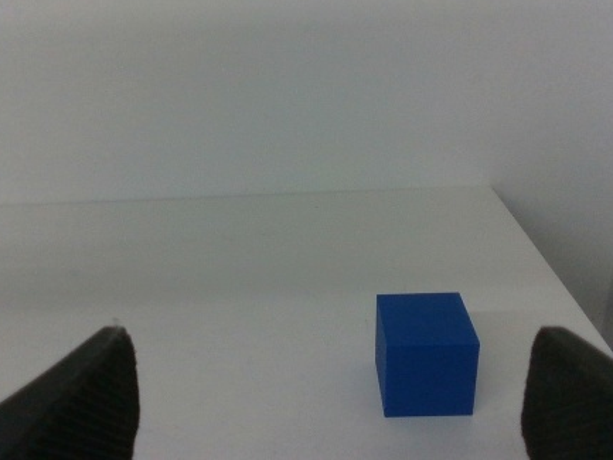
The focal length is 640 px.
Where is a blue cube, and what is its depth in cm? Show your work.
Pixel: (428, 344)
Endpoints: (426, 293), (429, 415)
Apparent span = √((429 - 426)² + (415 - 293)²) = 122 px
True span ≈ 6.8 cm
Depth = focal length × true span / apparent span = 640 × 6.8 / 122 = 35.7 cm
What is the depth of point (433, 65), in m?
0.605
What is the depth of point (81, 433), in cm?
9.3
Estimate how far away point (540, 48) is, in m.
0.600
